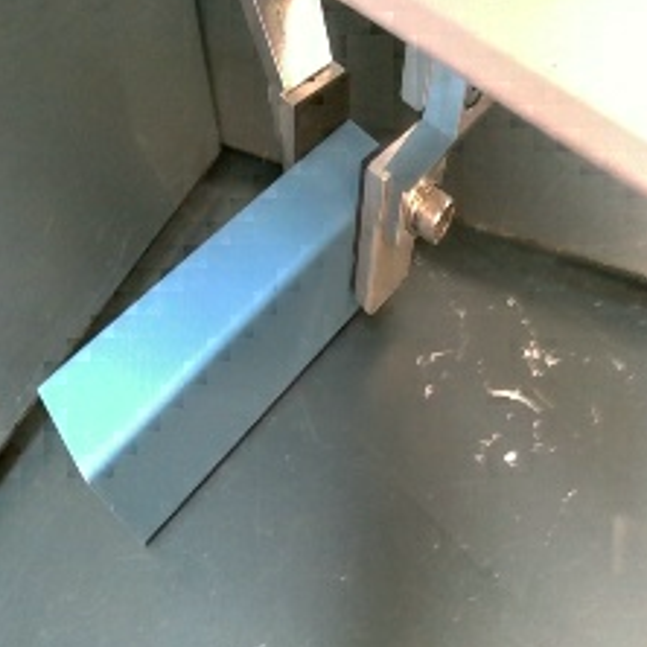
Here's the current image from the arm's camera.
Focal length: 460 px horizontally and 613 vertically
(1) What distance separates the dark tabletop @ (x=505, y=549) from the camera? (Unit: inches) Reply in plain English.
Solution: The camera is 4.6 inches from the dark tabletop @ (x=505, y=549).
(2) Depth order question: does pixel (x=202, y=158) come after pixel (x=493, y=327) going away from the camera?
Solution: Yep
(3) In the actual world, pixel (x=202, y=158) is how far from the dark tabletop @ (x=505, y=549)? (Unit: inches) Reply in plain English.
Solution: They're about 6.0 inches apart.
(4) closer one? pixel (x=636, y=642) / pixel (x=65, y=141)
Reply in plain English.
Solution: Pixel (x=636, y=642) is nearer.
(5) Work out how far pixel (x=167, y=502) is from the camera's viewpoint. (Unit: inches) Reply in plain English.
Solution: It's roughly 4.7 inches from the lens.
(6) What's the depth of pixel (x=636, y=476) in this frame? (Unit: inches) Reply in plain English.
Solution: That's 4.9 inches.
